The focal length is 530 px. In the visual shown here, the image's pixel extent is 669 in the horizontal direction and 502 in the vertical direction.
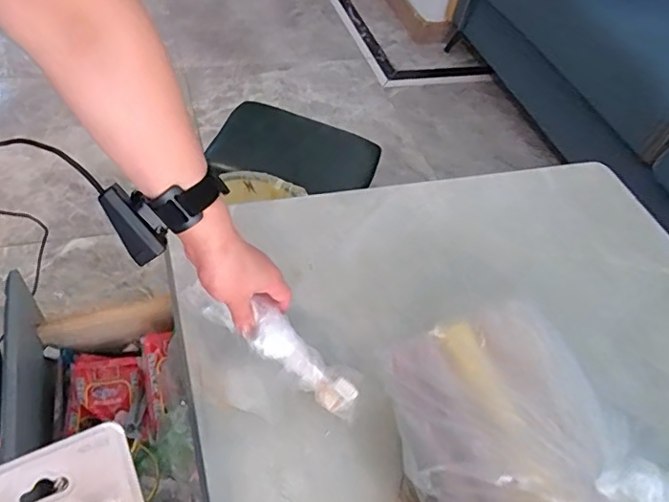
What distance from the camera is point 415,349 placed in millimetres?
478

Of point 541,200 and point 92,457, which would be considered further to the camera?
point 541,200

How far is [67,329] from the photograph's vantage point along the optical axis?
2.075 ft

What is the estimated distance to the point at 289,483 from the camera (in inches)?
18.76

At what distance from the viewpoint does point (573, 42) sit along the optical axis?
1.338m

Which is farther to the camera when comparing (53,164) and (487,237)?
(53,164)

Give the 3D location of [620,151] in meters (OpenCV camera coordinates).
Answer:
(0.642, -0.235, 1.307)

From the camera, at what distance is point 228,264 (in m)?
0.422

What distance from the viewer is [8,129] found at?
1255mm

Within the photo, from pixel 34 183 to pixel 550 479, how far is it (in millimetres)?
1196

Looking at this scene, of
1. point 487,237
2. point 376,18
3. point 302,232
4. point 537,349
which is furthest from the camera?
point 376,18

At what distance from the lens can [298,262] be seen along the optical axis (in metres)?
0.611

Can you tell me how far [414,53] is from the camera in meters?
1.739

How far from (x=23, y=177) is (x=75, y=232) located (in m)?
0.215

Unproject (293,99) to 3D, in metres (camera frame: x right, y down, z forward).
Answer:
(-0.119, -0.434, 1.480)

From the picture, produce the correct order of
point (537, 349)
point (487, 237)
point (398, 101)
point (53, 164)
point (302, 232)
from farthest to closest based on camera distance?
1. point (398, 101)
2. point (53, 164)
3. point (487, 237)
4. point (302, 232)
5. point (537, 349)

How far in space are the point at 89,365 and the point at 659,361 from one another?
0.647 meters

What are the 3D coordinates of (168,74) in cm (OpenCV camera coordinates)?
(-11.6, -12.4, 34.8)

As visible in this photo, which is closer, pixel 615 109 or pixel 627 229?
pixel 627 229

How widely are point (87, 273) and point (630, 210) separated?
962mm

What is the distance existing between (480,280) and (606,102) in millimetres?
887

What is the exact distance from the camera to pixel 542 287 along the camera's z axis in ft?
2.168

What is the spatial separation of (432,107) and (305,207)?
1050 millimetres
